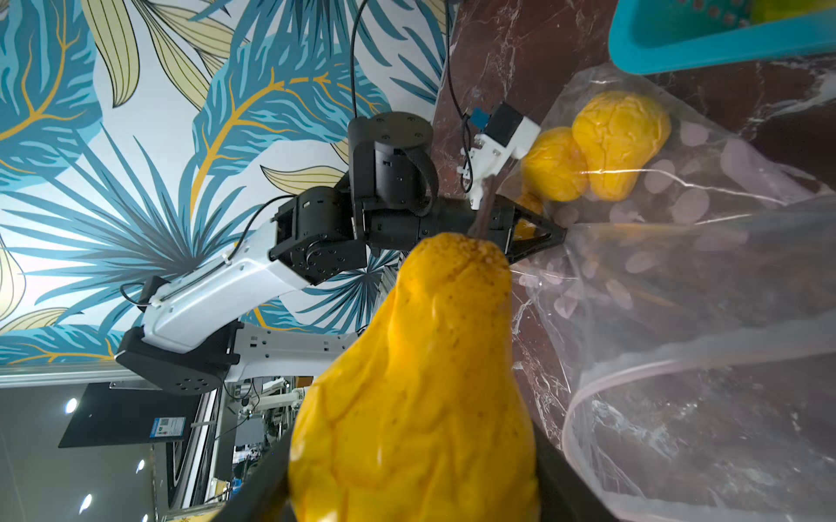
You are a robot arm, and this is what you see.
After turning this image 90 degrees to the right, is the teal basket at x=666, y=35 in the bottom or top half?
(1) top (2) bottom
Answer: 2
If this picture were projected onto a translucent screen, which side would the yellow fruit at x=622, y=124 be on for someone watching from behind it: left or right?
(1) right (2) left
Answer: 2
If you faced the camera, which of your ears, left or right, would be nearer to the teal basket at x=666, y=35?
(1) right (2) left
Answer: 2
